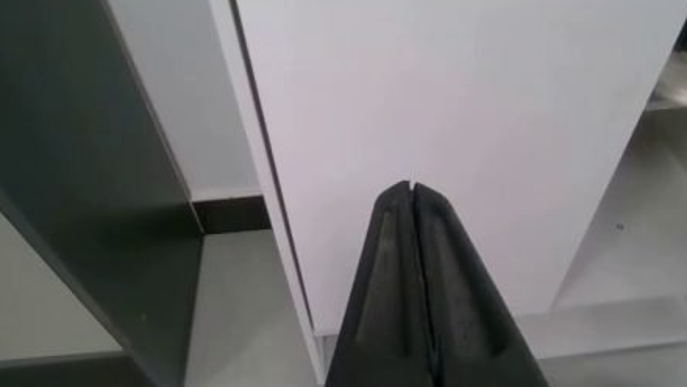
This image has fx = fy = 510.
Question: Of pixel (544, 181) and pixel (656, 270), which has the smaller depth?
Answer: pixel (544, 181)

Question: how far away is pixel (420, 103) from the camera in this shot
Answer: 30.9 cm

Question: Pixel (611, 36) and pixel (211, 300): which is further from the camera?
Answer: pixel (211, 300)

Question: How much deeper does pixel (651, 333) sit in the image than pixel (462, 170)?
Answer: 24.0 cm

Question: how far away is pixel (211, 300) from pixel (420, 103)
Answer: 48.0 cm

